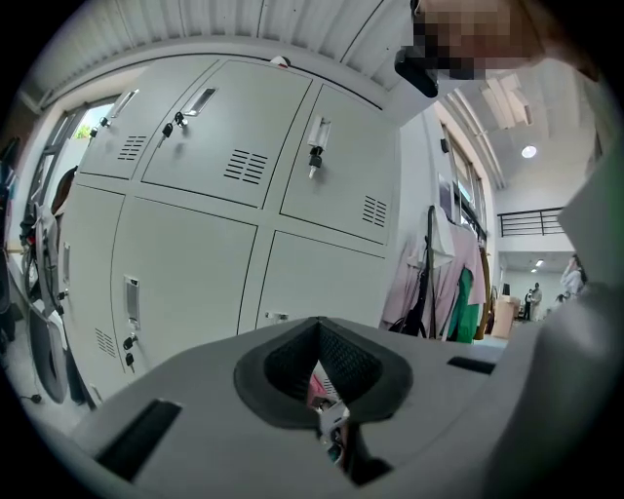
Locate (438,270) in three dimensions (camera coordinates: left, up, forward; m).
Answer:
(-0.776, -0.150, 0.756)

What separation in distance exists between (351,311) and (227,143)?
1.411ft

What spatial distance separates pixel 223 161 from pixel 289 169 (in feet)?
0.409

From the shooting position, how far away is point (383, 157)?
13.69 inches

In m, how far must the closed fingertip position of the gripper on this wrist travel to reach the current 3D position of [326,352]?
0.029

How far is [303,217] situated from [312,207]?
0.029 m

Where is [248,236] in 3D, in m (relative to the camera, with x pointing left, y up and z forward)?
(0.114, 0.018, 0.240)

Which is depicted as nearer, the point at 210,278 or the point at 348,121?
the point at 210,278

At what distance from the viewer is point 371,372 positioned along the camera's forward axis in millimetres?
56

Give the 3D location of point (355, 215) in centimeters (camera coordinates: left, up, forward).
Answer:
(-9.0, 6.7, 31.1)

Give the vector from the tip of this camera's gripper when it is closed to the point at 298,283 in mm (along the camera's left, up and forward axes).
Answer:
(37, -15, 158)

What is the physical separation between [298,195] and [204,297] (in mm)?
253

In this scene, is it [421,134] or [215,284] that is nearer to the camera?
[215,284]

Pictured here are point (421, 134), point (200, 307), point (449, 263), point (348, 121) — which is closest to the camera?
point (200, 307)

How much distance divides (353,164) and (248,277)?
330 mm

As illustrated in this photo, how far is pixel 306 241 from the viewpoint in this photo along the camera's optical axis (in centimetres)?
27.4

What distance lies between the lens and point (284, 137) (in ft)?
0.854

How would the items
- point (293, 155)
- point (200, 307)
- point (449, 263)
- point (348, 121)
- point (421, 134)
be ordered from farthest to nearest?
point (421, 134)
point (449, 263)
point (348, 121)
point (293, 155)
point (200, 307)

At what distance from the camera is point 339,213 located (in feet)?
0.979

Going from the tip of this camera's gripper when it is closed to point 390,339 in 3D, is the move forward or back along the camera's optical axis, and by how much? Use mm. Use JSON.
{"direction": "back", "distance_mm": 37}

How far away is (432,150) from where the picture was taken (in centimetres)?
123.3

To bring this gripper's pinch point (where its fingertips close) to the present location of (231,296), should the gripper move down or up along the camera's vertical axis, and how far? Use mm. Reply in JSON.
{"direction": "down", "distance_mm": 34}

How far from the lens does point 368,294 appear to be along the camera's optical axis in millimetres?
320

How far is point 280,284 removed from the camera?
25.7cm

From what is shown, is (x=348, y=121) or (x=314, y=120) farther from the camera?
(x=348, y=121)

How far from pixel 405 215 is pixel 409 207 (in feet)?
0.363

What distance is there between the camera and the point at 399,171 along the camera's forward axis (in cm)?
36.5
